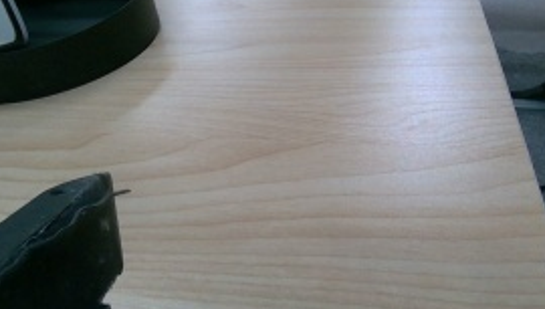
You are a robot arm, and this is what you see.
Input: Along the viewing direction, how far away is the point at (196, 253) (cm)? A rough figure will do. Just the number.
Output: 16
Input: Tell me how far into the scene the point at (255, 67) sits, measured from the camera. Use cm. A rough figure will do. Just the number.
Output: 26
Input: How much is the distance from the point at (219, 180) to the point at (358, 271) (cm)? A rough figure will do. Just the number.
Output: 7
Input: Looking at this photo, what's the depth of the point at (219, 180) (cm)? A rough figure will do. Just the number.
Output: 19
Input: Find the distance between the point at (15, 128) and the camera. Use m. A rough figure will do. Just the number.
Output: 0.24
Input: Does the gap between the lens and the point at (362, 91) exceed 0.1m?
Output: yes
